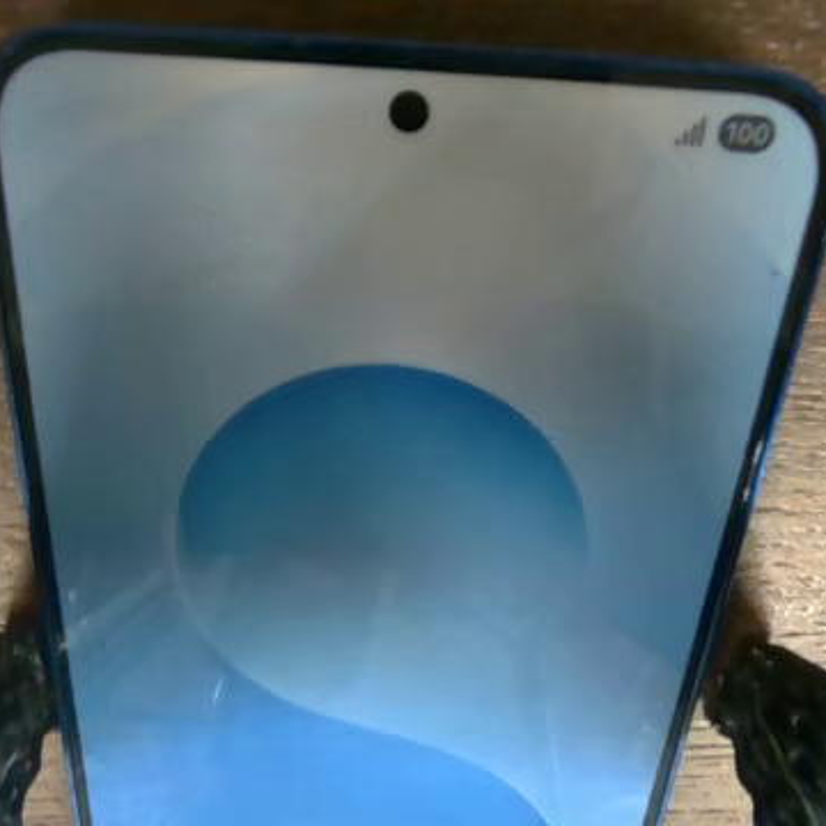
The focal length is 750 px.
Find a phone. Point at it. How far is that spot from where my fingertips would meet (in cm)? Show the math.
Where the fingertips would meet: pixel (393, 678), depth ≈ 9.5 cm
Phone: pixel (407, 274), depth ≈ 6.7 cm
Forward = object depth - fingertip depth = 6.7 - 9.5 = -2.8 cm
Right of the fingertips ≈ 0.2 cm
Down from the fingertips ≈ -4.6 cm
Distance = sqrt(forward^2 + right^2 + down^2) = sqrt((-2.8)^2 + 0.2^2 + (-4.6)^2) = 5.4 cm
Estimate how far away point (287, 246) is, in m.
0.07
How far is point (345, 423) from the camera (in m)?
0.07
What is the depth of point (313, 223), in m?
0.07
